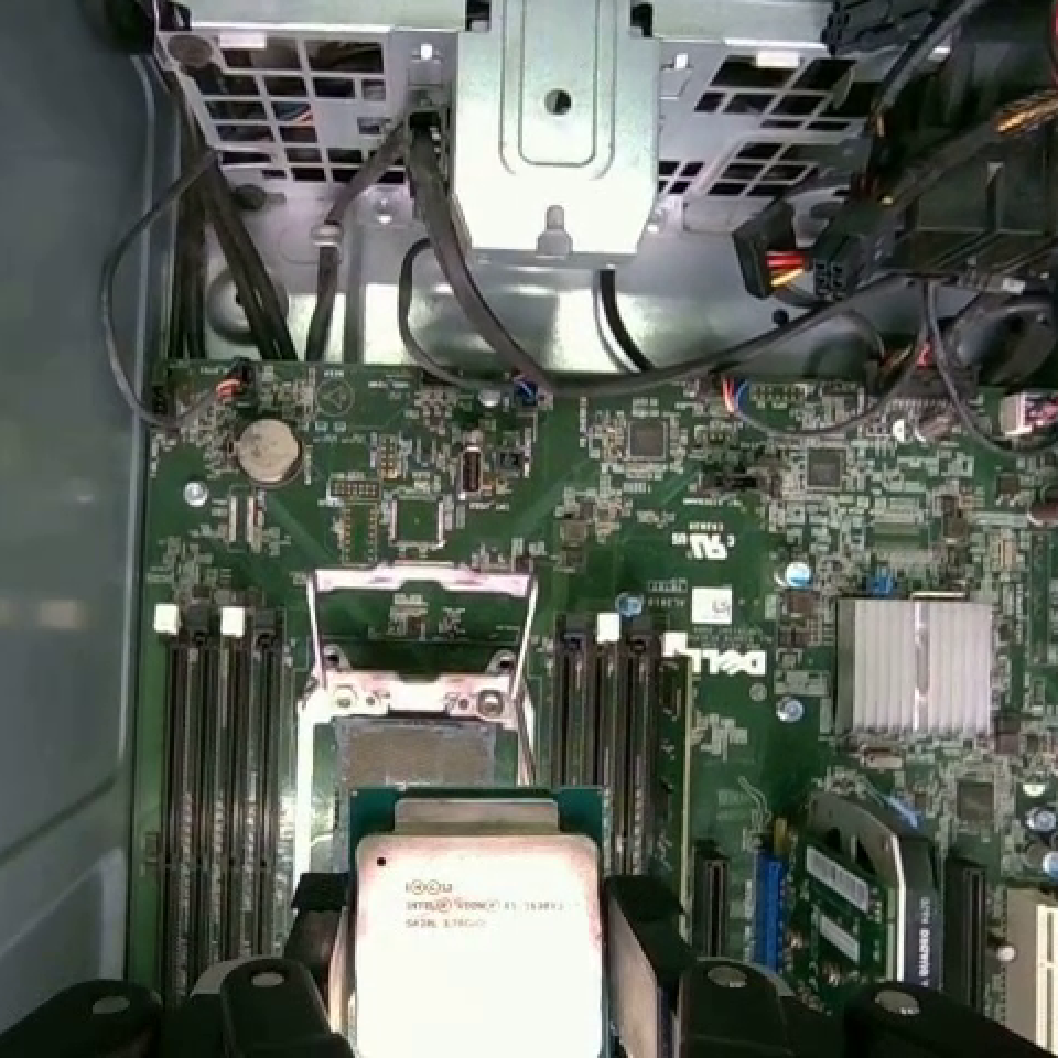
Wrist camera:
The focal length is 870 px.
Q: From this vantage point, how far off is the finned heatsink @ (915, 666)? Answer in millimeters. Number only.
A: 269
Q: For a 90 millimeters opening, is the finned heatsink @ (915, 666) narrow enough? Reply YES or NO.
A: YES
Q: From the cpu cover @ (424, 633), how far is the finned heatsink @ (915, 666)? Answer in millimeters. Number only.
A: 154
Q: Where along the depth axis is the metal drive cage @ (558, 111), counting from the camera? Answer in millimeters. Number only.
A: 206
